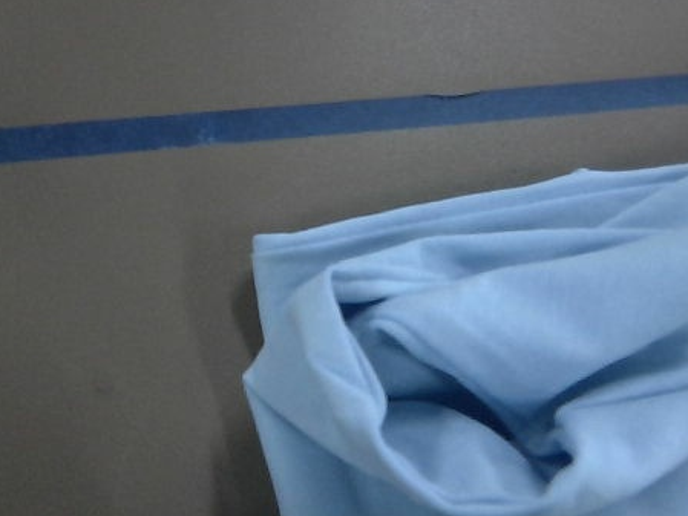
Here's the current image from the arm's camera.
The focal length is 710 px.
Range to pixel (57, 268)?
17.7 cm.
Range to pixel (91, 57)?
19.4 cm.
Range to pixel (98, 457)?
16.7 cm.
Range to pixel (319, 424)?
16.1 cm.
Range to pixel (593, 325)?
16.5 cm.
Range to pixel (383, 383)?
16.8 cm.
